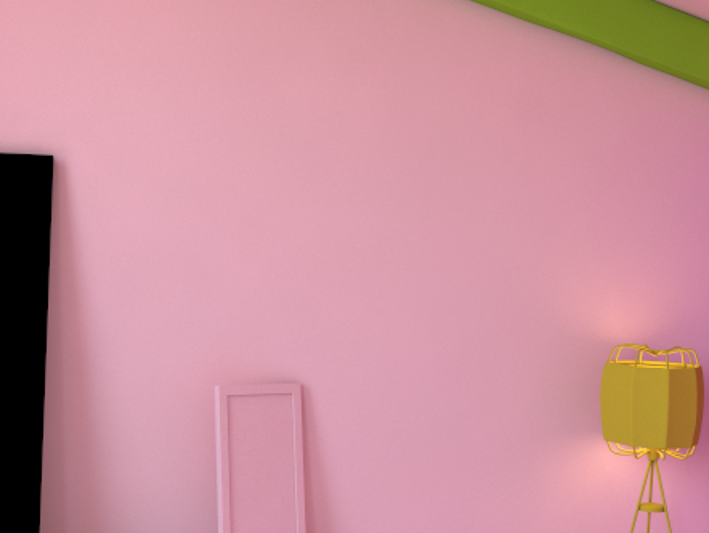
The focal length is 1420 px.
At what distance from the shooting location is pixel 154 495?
6.07 meters

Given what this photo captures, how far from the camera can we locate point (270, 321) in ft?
20.3

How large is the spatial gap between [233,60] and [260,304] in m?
1.06

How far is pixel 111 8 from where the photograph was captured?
5968 mm

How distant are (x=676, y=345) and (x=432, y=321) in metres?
1.22

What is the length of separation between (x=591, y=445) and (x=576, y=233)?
0.98m

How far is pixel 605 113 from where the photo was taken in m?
6.59

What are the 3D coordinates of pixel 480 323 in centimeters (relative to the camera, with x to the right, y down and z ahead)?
(57, 26, 645)

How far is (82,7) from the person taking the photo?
19.5ft

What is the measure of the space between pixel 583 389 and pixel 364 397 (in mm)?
1047

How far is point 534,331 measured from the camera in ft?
21.4

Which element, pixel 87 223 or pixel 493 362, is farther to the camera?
pixel 493 362

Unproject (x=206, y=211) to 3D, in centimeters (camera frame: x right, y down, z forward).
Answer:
(-64, -24, 610)

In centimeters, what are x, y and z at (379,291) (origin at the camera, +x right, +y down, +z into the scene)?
(11, 11, 631)

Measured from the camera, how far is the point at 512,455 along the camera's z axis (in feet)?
21.3

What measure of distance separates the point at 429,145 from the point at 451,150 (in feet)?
0.35

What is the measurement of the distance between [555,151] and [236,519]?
219 centimetres

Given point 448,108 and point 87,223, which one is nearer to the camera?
point 87,223

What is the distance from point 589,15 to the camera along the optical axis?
6.41 meters

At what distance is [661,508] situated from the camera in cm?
629
